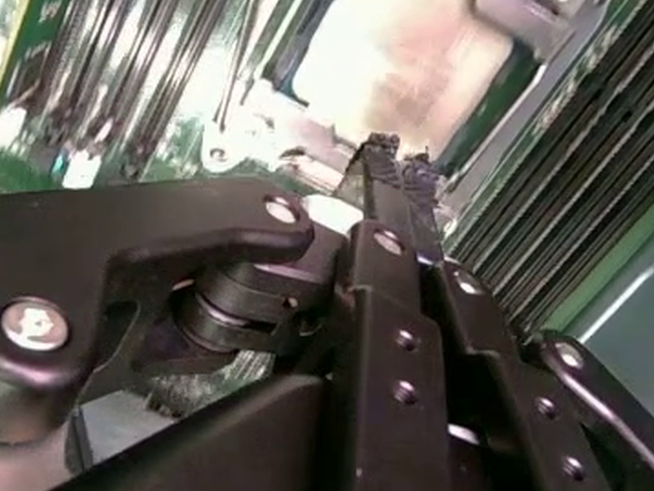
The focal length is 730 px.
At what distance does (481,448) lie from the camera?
0.303ft

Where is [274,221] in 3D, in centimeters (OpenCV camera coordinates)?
(-0.8, -0.4, 11.0)

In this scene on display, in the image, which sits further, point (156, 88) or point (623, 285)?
point (623, 285)

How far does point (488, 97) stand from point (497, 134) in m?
0.013

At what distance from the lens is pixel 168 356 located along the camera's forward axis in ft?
0.339

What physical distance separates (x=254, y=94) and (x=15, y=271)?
11.6 centimetres

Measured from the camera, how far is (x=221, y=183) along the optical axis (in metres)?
0.112

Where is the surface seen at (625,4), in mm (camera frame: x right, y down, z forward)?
(72, -58, 175)

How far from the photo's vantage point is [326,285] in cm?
11.4

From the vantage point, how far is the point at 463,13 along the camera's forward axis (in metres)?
0.170

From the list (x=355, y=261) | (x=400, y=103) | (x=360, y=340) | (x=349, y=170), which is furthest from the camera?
(x=400, y=103)

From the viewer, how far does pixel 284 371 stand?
0.113 m

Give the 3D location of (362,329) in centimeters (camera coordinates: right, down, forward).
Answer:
(0.4, 1.0, 9.1)

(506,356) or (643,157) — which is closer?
(506,356)

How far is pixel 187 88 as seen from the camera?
18.7 centimetres

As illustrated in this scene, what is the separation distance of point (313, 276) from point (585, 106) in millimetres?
109

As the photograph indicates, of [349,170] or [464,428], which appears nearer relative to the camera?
[464,428]

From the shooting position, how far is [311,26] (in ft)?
0.572

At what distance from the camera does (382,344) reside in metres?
0.089

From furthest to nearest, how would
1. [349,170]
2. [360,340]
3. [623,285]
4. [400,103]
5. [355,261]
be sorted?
[623,285] → [400,103] → [349,170] → [355,261] → [360,340]

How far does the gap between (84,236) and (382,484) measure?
45mm

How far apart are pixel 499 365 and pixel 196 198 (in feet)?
0.160

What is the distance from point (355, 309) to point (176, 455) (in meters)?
0.034
